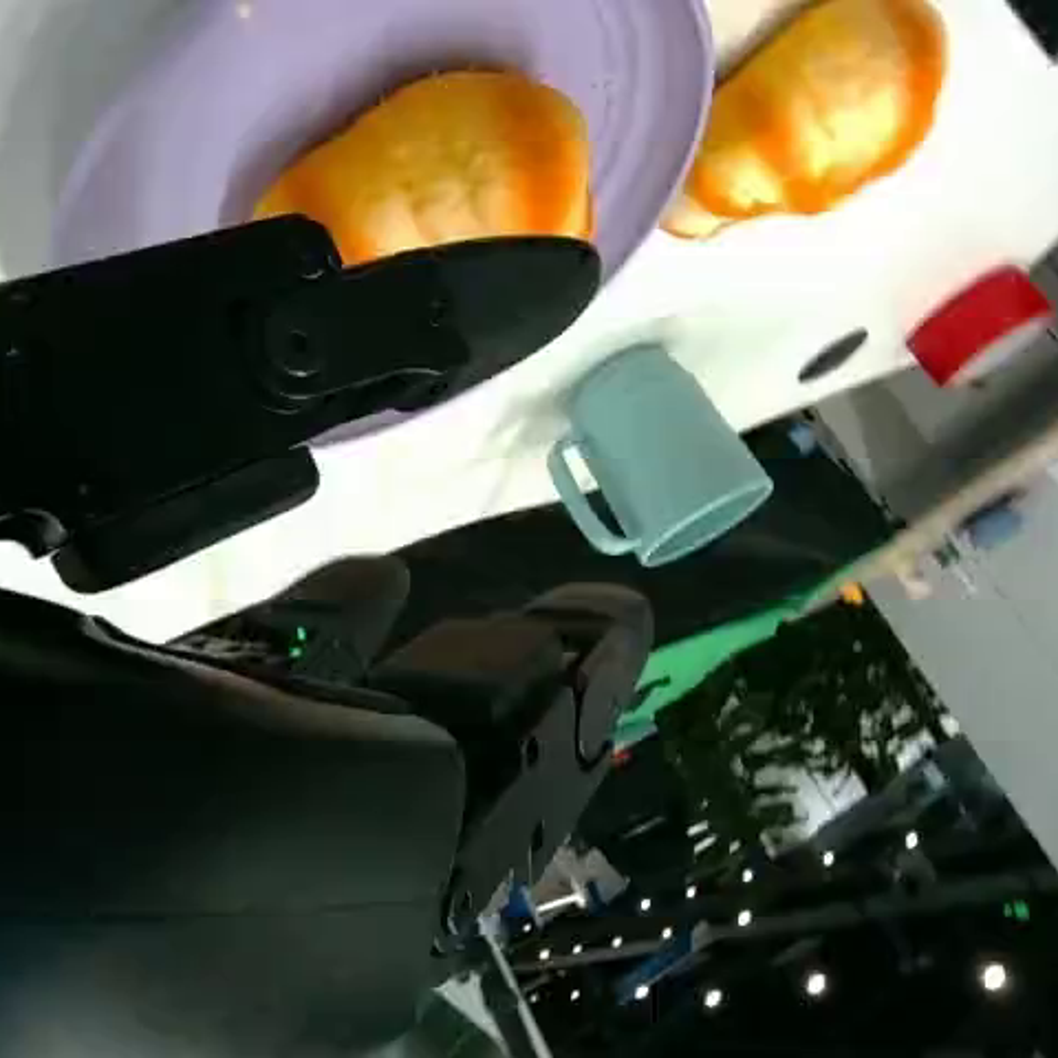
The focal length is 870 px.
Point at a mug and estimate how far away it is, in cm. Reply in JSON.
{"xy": [675, 472], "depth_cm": 42.0}
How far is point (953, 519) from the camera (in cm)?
189.6
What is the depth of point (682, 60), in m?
0.240
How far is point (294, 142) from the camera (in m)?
0.221
